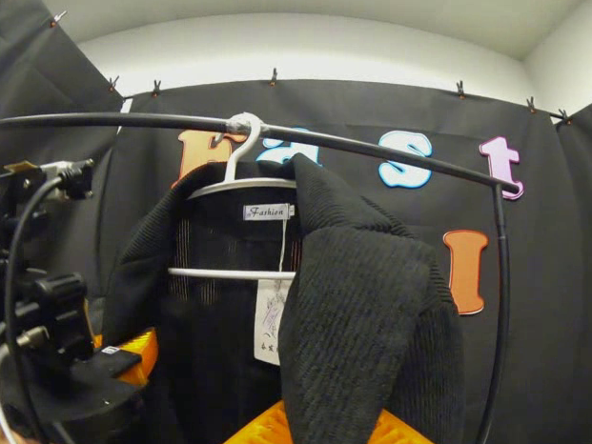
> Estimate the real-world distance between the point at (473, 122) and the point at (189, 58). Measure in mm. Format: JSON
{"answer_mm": 1721}
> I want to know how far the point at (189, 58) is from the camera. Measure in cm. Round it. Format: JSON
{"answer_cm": 164}
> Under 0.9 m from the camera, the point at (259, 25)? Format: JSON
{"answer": false}
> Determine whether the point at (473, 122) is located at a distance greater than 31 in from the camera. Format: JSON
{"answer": true}
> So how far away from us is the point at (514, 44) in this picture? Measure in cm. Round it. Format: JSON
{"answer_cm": 179}
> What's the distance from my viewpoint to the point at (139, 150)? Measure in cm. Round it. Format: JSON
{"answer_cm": 112}
